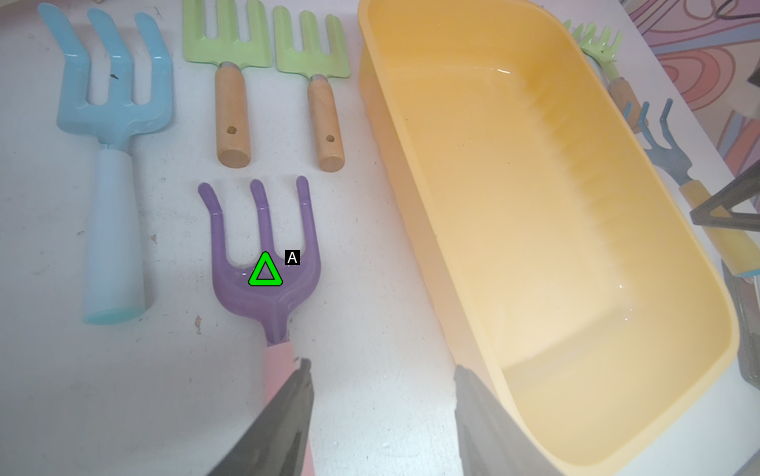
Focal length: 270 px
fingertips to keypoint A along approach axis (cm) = 9.3
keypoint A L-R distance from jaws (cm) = 8.0 left
